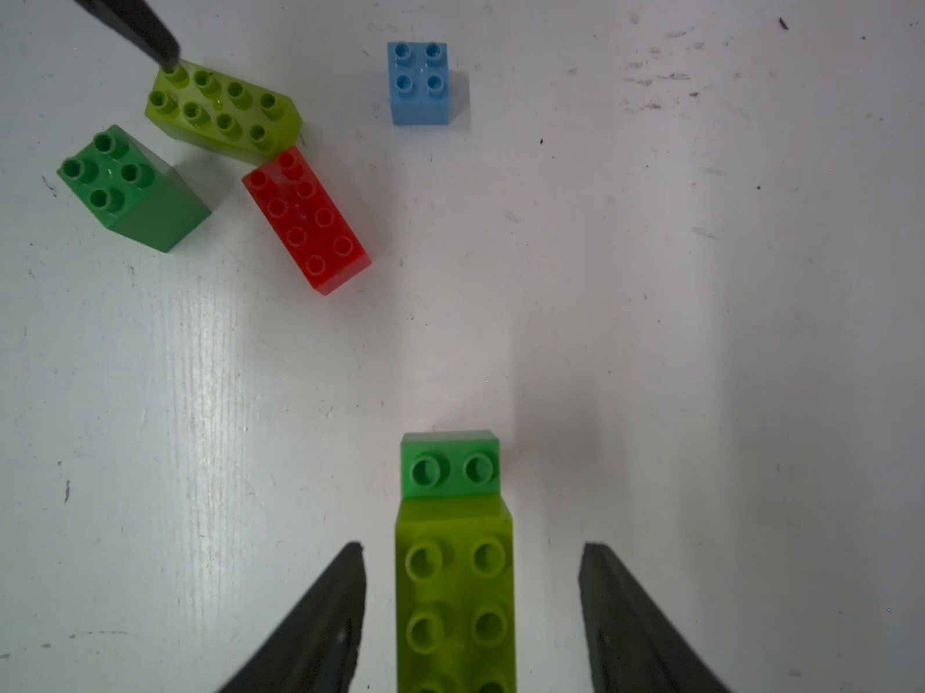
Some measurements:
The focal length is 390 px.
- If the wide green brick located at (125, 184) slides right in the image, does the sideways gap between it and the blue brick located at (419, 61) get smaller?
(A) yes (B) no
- (A)
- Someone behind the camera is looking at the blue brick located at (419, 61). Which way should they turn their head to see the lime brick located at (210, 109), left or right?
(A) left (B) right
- (A)
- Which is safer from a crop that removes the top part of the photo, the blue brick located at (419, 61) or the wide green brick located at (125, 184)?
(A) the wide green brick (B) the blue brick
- (A)
